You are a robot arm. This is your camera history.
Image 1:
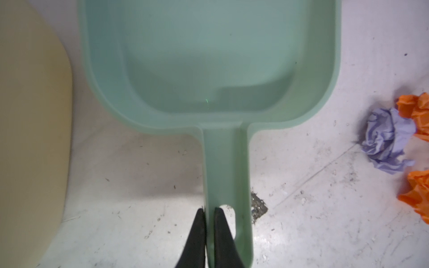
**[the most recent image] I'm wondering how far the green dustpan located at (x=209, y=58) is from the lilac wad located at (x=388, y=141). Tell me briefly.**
The distance is about 14.3 centimeters.

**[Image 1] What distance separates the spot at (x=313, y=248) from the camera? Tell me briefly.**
The depth is 12.5 centimeters.

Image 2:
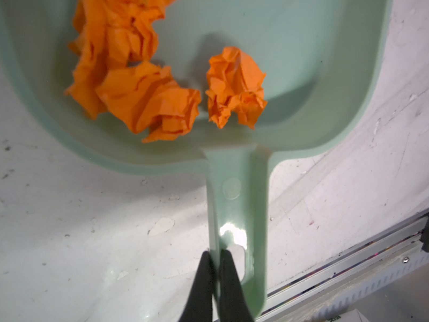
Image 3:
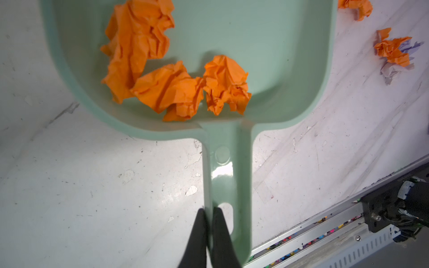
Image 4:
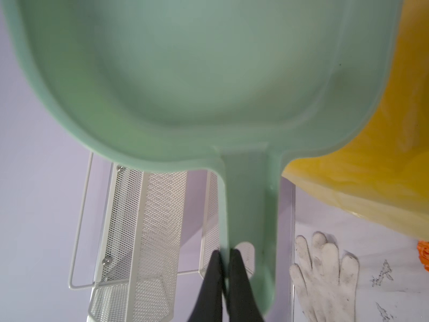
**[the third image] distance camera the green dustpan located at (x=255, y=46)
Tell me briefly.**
I'd estimate 10.9 centimeters.

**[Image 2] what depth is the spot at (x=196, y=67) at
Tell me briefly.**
Roughly 8.8 centimeters.

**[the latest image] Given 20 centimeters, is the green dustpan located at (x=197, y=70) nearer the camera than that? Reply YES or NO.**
YES

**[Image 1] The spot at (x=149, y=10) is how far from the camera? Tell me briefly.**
Roughly 10.7 centimeters.

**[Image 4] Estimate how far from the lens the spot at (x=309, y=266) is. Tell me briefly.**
The depth is 37.5 centimeters.

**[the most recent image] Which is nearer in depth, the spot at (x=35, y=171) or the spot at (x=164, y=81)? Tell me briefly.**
the spot at (x=164, y=81)

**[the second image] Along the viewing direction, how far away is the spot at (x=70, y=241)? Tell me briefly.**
The depth is 10.9 centimeters.

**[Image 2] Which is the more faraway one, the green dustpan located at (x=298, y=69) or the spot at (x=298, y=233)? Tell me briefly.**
The spot at (x=298, y=233) is farther.

